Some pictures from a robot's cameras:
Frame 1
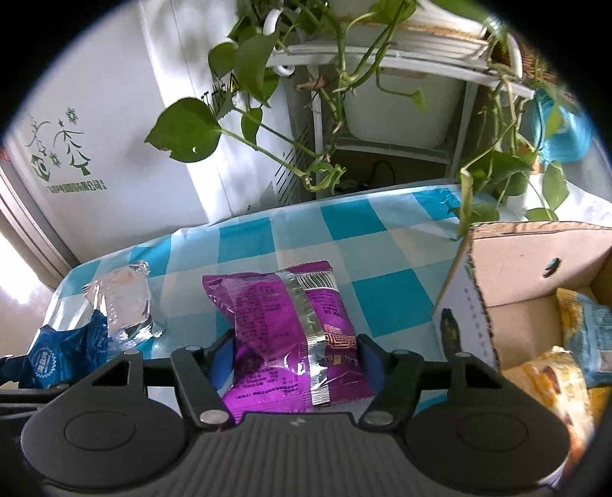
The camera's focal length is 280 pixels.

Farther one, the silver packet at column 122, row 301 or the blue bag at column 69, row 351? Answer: silver packet
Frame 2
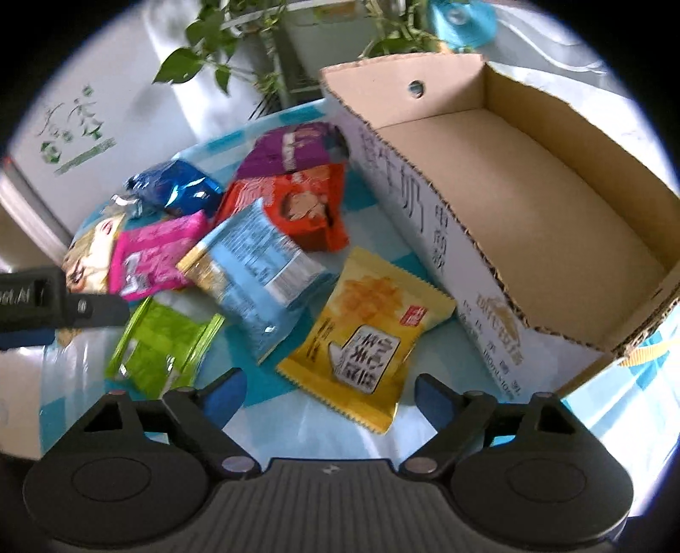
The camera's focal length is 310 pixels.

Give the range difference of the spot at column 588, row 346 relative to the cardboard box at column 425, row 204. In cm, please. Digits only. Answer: -7.9
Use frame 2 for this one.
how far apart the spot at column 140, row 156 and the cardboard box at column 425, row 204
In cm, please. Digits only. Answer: 47.2
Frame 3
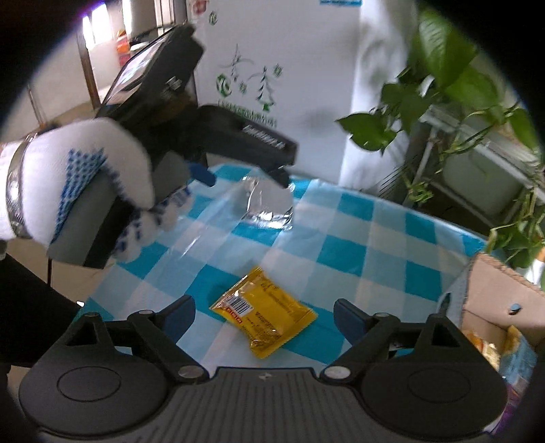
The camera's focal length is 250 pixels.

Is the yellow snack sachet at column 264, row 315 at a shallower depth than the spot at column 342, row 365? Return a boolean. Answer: False
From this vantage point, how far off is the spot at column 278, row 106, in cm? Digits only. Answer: 40.8
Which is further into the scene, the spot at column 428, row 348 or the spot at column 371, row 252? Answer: spot at column 371, row 252
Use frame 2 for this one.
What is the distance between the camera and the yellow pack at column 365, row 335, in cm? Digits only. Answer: 16.2
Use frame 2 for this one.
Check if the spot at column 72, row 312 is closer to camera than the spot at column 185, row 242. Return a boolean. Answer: True
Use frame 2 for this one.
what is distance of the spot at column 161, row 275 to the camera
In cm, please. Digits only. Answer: 19.3
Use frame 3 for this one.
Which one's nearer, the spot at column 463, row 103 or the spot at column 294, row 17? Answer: spot at column 463, row 103
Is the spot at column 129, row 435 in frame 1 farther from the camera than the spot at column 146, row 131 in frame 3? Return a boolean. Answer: False
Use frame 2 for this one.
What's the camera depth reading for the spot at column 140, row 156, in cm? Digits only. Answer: 41.0
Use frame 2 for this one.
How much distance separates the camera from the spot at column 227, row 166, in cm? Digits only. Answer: 33.0
